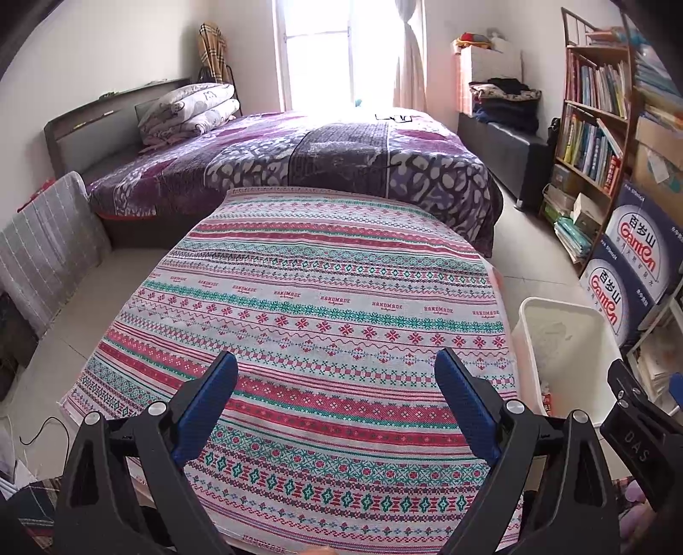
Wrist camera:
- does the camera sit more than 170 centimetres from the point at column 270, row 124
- no
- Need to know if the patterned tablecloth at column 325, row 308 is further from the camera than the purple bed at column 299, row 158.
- no
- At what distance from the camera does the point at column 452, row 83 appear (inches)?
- From the lens, the point at column 452, row 83 is about 68.6 inches away.
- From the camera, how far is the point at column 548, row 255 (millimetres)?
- In camera coordinates, the point at column 548, row 255 has a depth of 830 millimetres.
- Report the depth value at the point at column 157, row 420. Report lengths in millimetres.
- The camera sees the point at column 157, row 420 at a depth of 58 millimetres.
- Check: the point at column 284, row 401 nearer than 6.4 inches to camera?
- no
